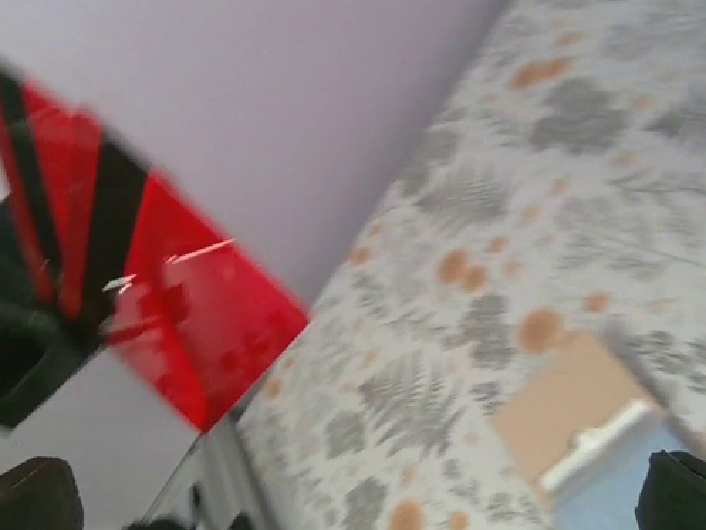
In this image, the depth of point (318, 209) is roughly 0.83 m.
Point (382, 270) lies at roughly 0.72 m from the camera.
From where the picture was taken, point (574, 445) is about 0.41 m away.
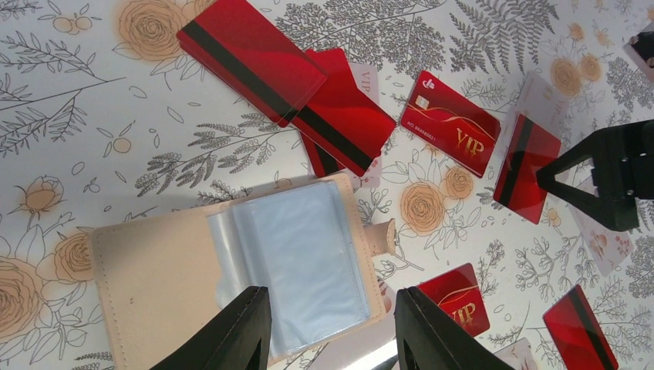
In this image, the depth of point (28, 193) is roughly 0.18 m.
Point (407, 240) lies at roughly 0.25 m from the camera.
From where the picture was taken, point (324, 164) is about 0.23 m away.
